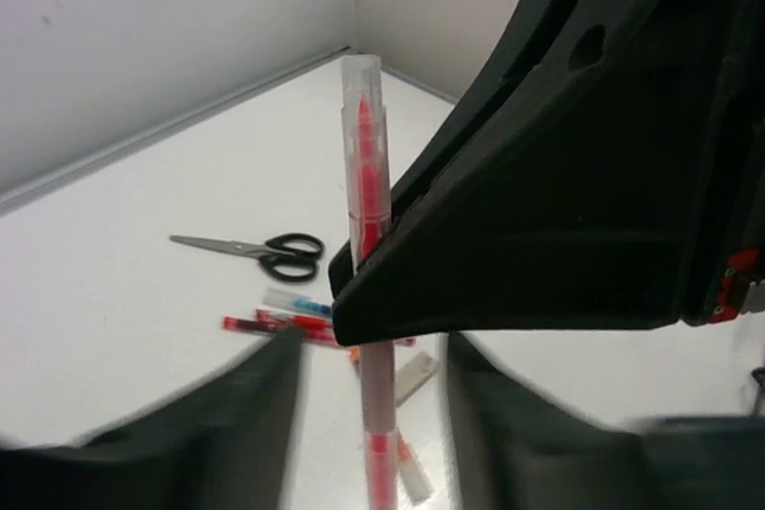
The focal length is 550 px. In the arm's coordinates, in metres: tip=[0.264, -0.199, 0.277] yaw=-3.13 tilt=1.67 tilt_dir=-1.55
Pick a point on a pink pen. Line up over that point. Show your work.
Pink pen: at (374, 200)
Going straight down, the gripper lands at: (370, 337)
Gap right in the image ≈ -0.003 m
Gap up in the image ≈ 0.002 m
Image right, in the arm's axes = (cos(yaw), sin(yaw)) = (cos(-3.13), sin(-3.13)) = (-1.000, -0.012)
Image up, in the arm's axes = (-sin(yaw), cos(yaw)) = (0.012, -1.000)
Move = gap right × image right + gap up × image up = -0.003 × (-1.000, -0.012) + 0.002 × (0.012, -1.000) = (0.003, -0.002) m
Goal = tip + move = (0.264, -0.199) + (0.003, -0.002) = (0.267, -0.201) m
Length of the move = √(0.003² + (-0.002)²) = 0.004 m
Lined up before moving (within 0.02 m)? 0.004 < 0.02, so yes
